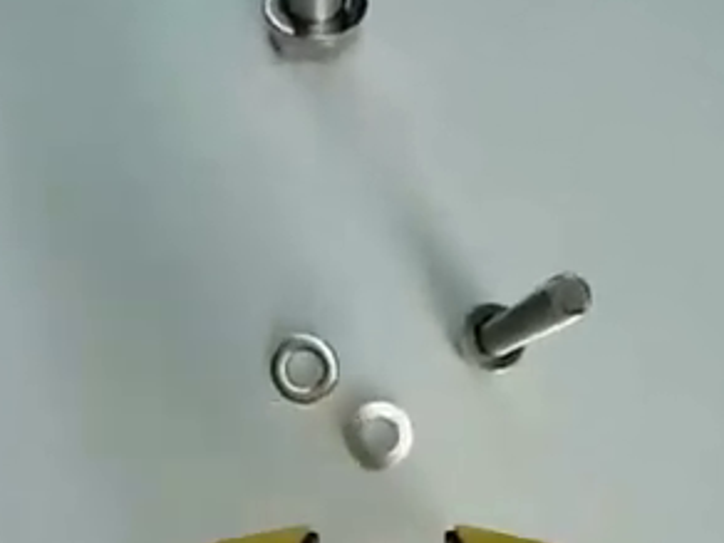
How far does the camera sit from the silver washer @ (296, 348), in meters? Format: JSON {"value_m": 0.153}
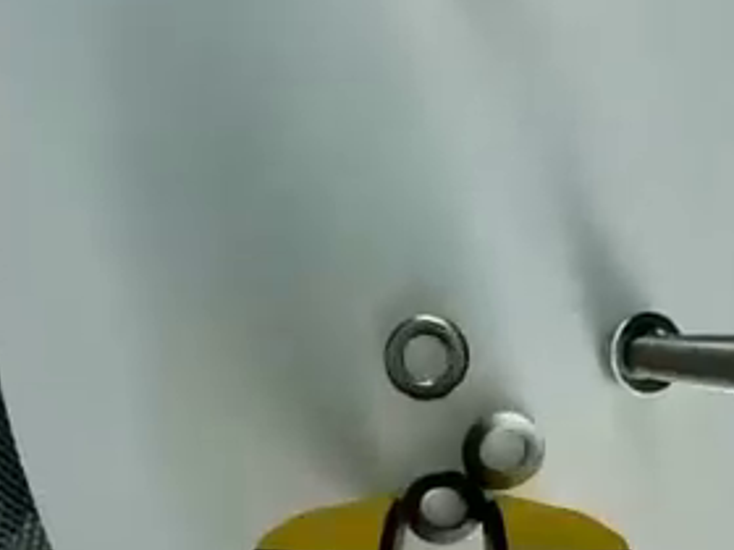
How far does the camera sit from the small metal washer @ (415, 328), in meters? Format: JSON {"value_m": 0.131}
